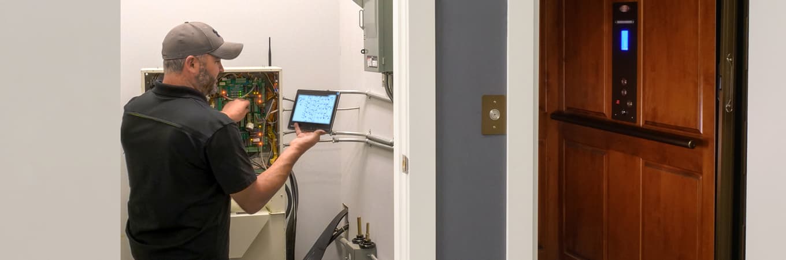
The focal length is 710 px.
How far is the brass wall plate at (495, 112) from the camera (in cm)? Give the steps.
Edge pixels: (493, 94), (493, 135)
Real size ≈ 11.8 cm
Size in the image = 135 - 94 = 41 px
Depth = focal length · real size / size in the image = 710 · 11.8 / 41 = 204.3 cm
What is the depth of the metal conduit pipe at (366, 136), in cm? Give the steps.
Edge pixels: (331, 132), (393, 141)
Real size ≈ 36.6 cm
Size in the image = √((393 - 331)² + (141 - 132)²) = 63 px
Depth = focal length · real size / size in the image = 710 · 36.6 / 63 = 412.5 cm
